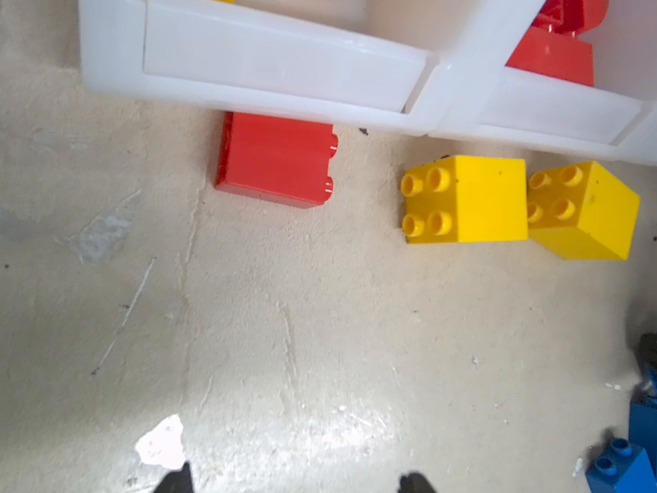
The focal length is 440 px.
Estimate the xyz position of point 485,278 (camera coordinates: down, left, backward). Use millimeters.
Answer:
(14, -75, -215)

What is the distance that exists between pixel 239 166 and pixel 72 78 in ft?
0.19

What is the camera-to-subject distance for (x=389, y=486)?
0.19 meters

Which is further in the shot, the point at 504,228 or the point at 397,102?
the point at 504,228

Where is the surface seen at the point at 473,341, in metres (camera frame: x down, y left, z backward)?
(0.042, -0.068, -0.210)

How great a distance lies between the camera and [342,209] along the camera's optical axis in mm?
180

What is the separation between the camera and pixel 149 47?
11.1 cm

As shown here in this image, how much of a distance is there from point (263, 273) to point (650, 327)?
246 millimetres

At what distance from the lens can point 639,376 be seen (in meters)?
0.27

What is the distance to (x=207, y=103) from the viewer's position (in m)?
0.13

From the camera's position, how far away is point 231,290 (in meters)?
0.16

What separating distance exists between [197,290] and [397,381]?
93mm

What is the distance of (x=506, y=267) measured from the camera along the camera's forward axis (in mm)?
221

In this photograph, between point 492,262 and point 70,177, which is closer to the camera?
point 70,177

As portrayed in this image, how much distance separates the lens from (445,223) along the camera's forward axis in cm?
17.0

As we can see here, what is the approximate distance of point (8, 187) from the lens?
12.8cm

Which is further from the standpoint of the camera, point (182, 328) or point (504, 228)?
point (504, 228)

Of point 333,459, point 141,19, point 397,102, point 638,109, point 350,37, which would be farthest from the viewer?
point 638,109

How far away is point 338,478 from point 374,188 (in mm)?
112

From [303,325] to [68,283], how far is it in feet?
0.27

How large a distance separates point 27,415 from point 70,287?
0.126ft

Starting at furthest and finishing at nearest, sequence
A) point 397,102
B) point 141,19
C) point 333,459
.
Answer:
point 333,459
point 397,102
point 141,19

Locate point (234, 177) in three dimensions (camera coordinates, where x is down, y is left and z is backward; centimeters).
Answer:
(-2.1, 3.2, -14.6)
